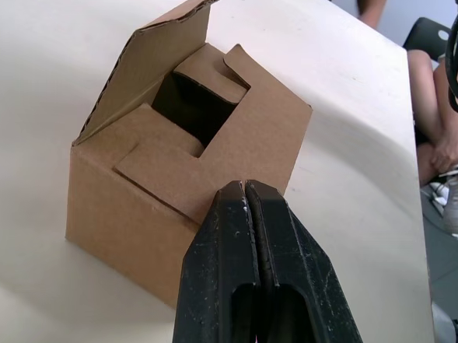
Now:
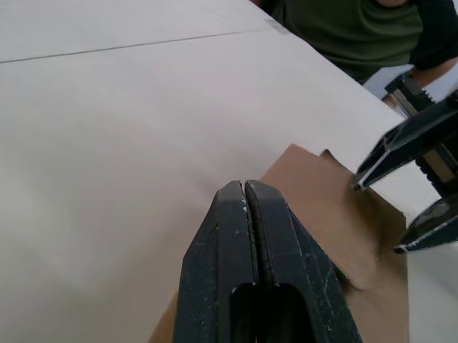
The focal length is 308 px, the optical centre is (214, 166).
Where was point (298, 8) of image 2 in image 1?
out of view
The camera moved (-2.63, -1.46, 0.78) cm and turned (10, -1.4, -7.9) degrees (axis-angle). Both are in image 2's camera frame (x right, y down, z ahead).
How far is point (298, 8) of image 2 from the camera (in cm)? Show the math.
Same point in image 1: out of view, so can't triangulate
Depth: about 87.2 cm
